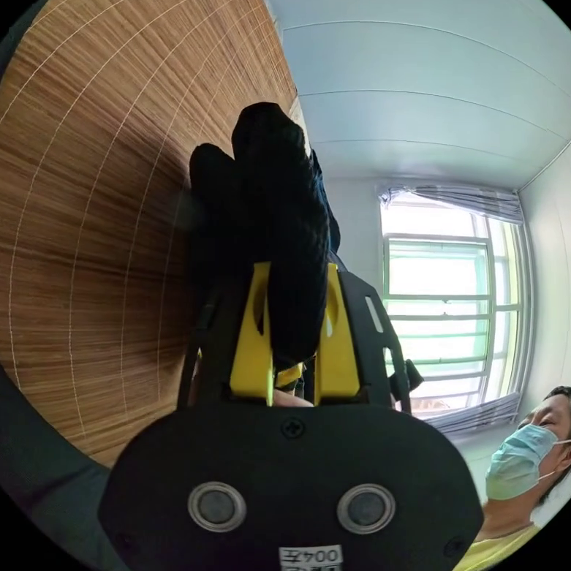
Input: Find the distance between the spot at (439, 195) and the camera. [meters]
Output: 2.10 m
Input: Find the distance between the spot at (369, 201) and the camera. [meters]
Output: 2.51 m
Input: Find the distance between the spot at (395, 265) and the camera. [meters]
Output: 2.49 m
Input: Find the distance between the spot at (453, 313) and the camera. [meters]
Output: 2.22 m
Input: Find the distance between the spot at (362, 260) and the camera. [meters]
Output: 2.50 m
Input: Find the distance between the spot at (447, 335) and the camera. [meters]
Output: 2.25 m
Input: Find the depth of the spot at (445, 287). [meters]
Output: 2.27 m
